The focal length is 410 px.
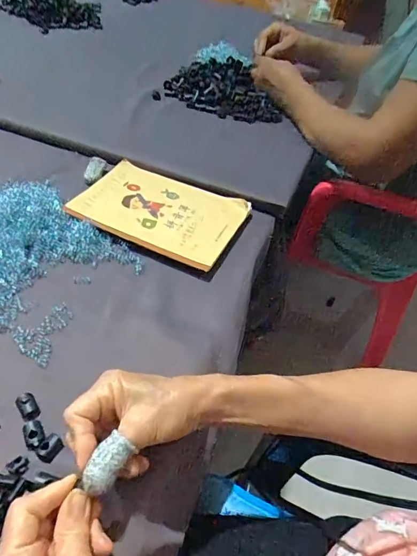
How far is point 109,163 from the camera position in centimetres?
63.5

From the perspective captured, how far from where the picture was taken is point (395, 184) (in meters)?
0.679

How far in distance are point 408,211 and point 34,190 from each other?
1.896ft

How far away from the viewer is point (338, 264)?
31.12 inches

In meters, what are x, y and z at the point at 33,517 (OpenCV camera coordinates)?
(-0.108, 0.148, 0.255)

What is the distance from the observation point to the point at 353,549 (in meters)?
0.345

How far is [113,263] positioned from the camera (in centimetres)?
49.5

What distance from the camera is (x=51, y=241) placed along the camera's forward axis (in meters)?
0.494

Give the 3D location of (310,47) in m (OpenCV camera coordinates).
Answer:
(0.208, -0.470, 0.843)

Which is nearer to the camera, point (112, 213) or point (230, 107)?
point (112, 213)

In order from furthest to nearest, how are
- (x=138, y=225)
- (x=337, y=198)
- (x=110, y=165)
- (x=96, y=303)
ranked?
(x=337, y=198)
(x=110, y=165)
(x=138, y=225)
(x=96, y=303)

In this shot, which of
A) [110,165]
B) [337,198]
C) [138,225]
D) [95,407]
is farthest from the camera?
[337,198]

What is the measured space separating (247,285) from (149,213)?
164 mm

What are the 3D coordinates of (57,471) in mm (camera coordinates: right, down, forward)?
(-120, 153, 328)

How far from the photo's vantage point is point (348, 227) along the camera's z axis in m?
0.734

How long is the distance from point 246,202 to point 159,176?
13.6 centimetres

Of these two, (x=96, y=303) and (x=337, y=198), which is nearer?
(x=96, y=303)

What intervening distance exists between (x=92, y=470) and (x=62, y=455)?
0.231 ft

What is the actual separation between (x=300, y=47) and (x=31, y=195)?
0.625 meters

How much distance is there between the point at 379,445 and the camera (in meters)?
0.363

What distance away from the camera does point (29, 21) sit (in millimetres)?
1001

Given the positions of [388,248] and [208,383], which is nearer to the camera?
[208,383]

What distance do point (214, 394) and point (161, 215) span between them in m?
0.287
